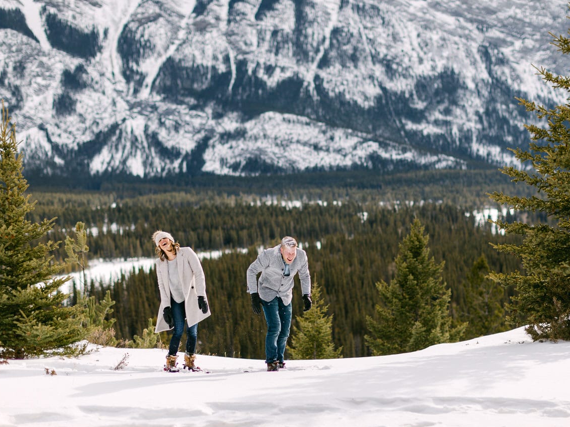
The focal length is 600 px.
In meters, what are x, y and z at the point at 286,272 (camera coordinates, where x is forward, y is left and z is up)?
(10.71, -0.03, -1.05)

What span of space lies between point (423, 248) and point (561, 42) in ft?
67.3

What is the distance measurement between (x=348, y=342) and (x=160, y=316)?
2231 inches

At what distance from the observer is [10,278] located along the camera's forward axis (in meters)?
13.5

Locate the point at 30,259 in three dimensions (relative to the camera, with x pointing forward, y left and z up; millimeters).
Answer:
(13713, 5628, -1016)

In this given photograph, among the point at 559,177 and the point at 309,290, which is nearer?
the point at 309,290

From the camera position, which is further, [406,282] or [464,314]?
[464,314]

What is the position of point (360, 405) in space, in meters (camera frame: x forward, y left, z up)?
(7.81, -0.99, -2.51)

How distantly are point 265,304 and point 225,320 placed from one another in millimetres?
63533

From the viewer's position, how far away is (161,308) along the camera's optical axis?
1135cm

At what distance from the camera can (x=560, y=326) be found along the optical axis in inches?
489

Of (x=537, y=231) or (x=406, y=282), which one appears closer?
(x=537, y=231)

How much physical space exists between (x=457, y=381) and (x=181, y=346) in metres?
35.9

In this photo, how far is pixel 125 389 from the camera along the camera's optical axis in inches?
356

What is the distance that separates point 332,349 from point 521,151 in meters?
25.8

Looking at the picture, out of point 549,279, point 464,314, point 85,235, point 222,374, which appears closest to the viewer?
point 222,374

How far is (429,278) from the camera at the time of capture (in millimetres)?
33759

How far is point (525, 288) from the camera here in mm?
13309

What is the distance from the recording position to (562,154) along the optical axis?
44.3 feet

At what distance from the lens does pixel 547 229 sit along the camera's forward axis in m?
13.3

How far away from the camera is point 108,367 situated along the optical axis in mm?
11970

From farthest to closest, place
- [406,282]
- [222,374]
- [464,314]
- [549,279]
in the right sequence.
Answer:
[464,314] → [406,282] → [549,279] → [222,374]

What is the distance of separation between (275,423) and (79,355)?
25.6 ft
